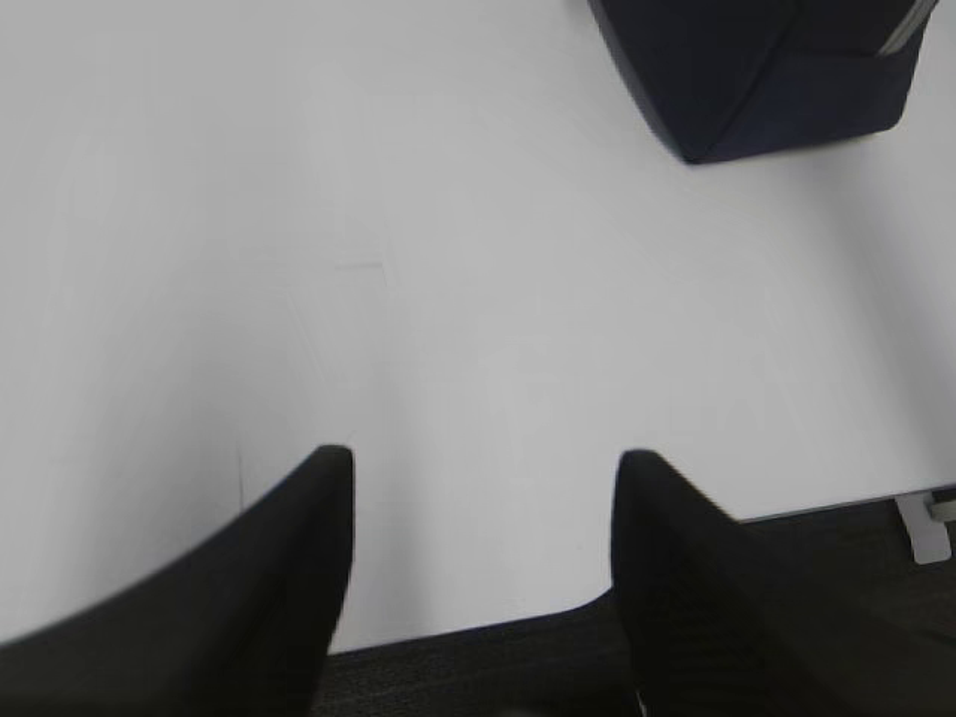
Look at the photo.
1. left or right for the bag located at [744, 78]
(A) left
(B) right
(B)
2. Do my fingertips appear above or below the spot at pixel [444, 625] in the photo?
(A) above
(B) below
(A)
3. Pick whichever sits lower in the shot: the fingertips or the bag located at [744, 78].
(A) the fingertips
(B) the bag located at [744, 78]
(A)
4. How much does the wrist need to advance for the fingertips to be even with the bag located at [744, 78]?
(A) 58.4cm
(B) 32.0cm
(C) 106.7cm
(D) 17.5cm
(B)
